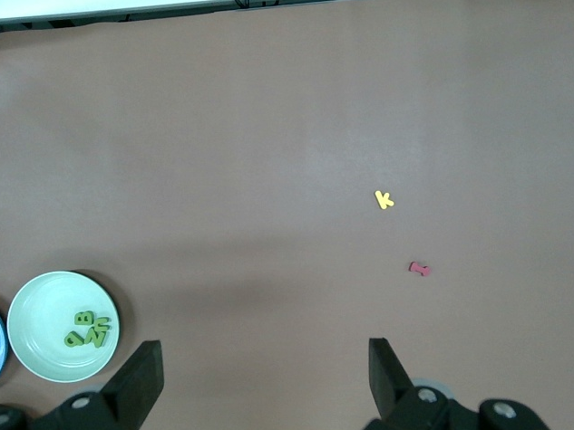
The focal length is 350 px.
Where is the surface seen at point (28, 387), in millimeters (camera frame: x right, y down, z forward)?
(-481, 323, 649)

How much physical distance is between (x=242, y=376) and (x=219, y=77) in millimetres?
533

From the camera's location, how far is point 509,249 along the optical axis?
1.972 ft

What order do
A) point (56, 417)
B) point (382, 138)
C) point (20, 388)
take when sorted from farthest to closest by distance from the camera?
point (20, 388)
point (382, 138)
point (56, 417)

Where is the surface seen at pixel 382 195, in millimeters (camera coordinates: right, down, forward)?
(163, -33, 602)

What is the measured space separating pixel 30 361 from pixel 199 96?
0.561m

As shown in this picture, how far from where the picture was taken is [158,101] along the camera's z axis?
614mm

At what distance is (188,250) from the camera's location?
0.624 meters

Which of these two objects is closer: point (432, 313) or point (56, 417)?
point (56, 417)

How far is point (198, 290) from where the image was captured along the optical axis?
626mm

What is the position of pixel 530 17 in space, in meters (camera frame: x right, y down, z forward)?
(0.408, -0.331, 0.582)

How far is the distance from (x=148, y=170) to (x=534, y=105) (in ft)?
2.214

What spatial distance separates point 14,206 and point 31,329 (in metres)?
0.225

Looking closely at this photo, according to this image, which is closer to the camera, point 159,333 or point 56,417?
point 56,417

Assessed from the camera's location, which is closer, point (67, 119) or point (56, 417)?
point (56, 417)

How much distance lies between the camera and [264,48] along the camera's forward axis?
602 millimetres

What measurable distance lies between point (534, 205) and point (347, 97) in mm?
371

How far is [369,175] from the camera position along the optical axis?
60.4 centimetres

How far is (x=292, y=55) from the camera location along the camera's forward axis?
601mm

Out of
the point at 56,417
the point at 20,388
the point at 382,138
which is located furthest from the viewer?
the point at 20,388

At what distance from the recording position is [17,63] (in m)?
0.620

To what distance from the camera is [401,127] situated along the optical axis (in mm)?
599

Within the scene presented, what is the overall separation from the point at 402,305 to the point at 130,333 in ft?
1.613
